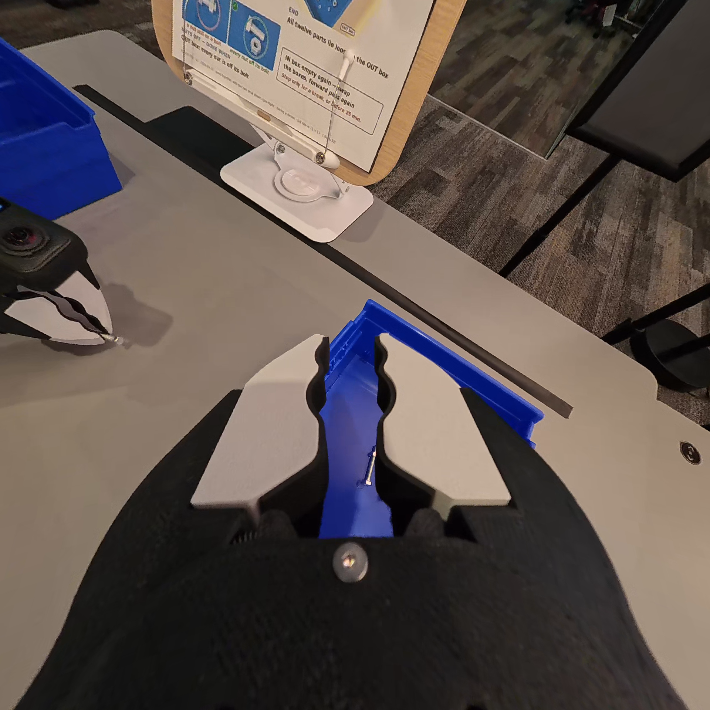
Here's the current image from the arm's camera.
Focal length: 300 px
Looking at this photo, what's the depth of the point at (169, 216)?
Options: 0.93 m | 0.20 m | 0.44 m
0.44 m
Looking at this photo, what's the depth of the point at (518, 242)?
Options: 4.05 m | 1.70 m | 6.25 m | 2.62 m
1.70 m
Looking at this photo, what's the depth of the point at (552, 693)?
0.04 m
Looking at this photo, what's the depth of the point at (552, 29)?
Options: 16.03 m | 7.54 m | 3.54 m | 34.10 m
3.54 m
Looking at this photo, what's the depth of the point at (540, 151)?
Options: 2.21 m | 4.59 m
2.21 m
